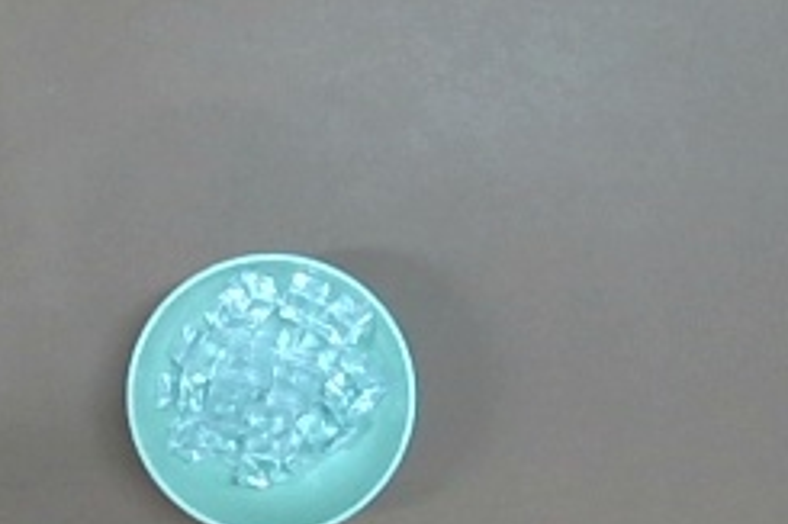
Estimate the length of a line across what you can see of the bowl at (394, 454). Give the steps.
True size ~ 13.8 cm
Edge pixels: (127, 398), (416, 398)
Apparent size = 416 - 127 = 289 px
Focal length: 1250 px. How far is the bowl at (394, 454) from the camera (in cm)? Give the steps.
Distance = focal length * true size / apparent size = 1250 * 13.8 / 289 = 59.7 cm
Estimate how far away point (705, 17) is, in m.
0.612
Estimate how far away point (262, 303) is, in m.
0.610
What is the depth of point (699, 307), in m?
0.634
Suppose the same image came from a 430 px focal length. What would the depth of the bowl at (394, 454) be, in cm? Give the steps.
Distance = focal length * true size / apparent size = 430 * 13.8 / 289 = 20.5 cm
